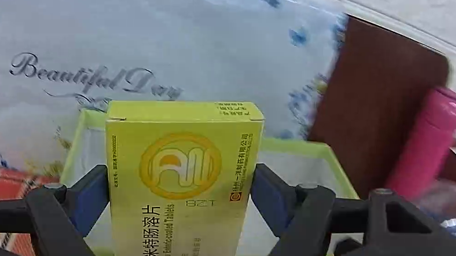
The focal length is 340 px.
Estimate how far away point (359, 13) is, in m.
0.342
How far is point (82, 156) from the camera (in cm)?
31.3
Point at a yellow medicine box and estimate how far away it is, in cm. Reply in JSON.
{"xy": [181, 162], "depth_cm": 12.9}
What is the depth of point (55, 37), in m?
0.305
